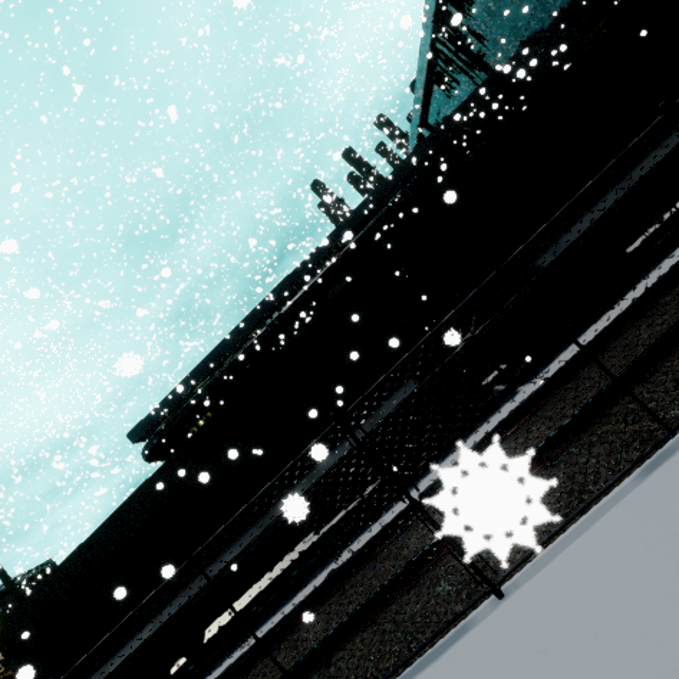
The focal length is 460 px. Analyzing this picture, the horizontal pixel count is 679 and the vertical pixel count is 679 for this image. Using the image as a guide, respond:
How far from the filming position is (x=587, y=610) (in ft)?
10.7

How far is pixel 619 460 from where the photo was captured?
4.55 metres

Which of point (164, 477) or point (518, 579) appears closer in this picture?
point (518, 579)

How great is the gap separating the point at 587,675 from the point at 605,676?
0.12 metres

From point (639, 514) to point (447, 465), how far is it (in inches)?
213

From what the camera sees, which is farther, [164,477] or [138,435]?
[138,435]

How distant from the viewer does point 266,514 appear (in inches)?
382

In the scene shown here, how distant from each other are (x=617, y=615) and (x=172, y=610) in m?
9.56

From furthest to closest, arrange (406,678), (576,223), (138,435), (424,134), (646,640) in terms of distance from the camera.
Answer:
(424,134) → (138,435) → (576,223) → (406,678) → (646,640)

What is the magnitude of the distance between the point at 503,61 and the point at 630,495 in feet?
96.8

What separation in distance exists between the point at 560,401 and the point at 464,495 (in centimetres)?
749

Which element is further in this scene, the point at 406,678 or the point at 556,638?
the point at 406,678

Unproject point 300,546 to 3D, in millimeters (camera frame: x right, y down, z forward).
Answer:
(-1444, 7378, 15873)

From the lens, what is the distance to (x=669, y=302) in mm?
7152

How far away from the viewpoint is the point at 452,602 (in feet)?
15.0

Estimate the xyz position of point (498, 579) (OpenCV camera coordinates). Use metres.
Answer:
(1.42, 2.19, 4.18)

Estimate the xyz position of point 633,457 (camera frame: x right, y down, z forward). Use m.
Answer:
(2.71, 1.12, 4.44)

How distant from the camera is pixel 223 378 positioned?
2677 cm

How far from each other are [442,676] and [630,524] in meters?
1.97

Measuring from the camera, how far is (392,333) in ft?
32.6

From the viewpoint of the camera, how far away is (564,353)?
9205 mm

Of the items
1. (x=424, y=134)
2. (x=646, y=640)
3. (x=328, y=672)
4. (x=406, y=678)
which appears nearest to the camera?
(x=646, y=640)

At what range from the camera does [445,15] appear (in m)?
28.0
